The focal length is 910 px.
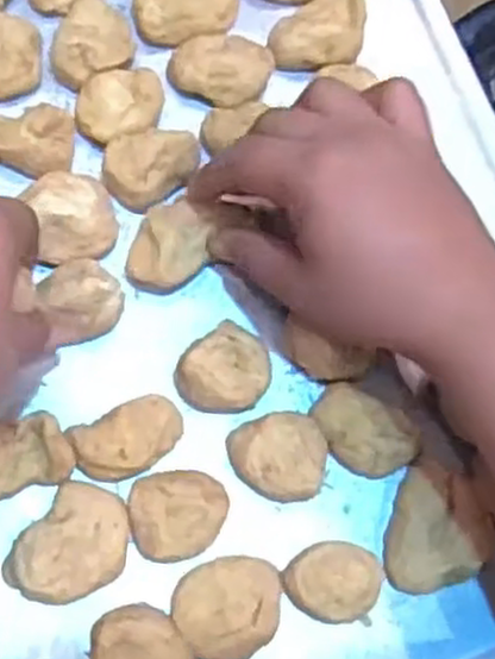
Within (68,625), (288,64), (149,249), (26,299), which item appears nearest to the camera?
(26,299)

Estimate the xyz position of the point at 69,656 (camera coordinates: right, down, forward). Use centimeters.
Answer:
(-7.3, 13.4, 36.1)

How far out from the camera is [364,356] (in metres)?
0.409

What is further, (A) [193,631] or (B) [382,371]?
(B) [382,371]

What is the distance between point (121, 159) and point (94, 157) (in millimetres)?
20

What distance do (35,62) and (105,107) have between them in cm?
4.1

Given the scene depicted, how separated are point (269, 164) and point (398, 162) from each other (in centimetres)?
4.8

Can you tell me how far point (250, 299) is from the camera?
422 millimetres

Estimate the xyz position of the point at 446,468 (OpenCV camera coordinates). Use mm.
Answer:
(86, 61, 401)

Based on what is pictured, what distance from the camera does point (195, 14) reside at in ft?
1.426

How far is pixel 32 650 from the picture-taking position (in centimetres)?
36.1

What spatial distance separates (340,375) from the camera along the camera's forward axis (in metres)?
0.405

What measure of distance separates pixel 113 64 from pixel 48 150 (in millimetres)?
54

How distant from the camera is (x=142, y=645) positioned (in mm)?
353

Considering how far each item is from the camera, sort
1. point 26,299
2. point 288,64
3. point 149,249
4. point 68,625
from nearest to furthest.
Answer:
point 26,299
point 68,625
point 149,249
point 288,64

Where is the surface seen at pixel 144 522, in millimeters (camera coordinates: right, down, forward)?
(-43, 81, 372)

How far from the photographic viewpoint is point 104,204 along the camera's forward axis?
407 mm

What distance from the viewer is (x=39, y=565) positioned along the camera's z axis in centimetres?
35.8

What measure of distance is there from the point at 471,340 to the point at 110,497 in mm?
159

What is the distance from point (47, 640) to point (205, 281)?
0.172m

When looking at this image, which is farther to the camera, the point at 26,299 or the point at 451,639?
the point at 451,639

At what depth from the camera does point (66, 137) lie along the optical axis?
417 millimetres

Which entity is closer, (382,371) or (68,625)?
(68,625)
